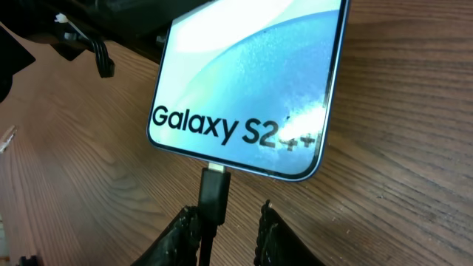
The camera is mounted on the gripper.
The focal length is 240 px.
The end effector points straight at the phone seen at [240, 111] after shifting 0.2 centimetres right and 4.2 centimetres up.
Counting only the direction the gripper points, the phone is ahead of the jaw tips by 1.0 centimetres.
